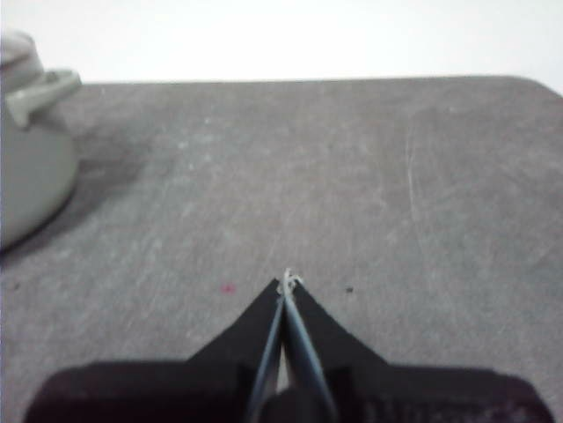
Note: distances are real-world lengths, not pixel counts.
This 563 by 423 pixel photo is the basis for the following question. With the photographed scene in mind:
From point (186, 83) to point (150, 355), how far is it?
586 mm

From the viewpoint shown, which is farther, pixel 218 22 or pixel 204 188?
pixel 218 22

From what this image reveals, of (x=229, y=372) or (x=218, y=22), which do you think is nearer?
(x=229, y=372)

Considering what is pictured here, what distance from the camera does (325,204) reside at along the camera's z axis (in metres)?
0.39

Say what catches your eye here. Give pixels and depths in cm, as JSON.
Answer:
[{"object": "pot", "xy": [31, 150], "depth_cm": 31.7}]

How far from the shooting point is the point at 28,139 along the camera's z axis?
12.27 inches

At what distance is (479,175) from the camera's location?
16.68 inches

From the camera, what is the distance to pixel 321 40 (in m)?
0.68

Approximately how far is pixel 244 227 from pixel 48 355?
17.2cm

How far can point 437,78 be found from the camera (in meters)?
0.72

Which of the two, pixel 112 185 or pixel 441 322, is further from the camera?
pixel 112 185

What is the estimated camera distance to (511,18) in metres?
0.65

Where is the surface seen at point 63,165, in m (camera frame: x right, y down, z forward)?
(-0.202, -0.041, 0.359)

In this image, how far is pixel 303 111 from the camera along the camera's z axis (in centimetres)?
59.9

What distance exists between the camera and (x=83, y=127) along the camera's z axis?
56.2cm

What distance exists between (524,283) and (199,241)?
0.26m

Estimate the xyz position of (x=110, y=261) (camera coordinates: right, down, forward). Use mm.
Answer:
(-145, 41, 324)

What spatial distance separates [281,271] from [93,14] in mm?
600
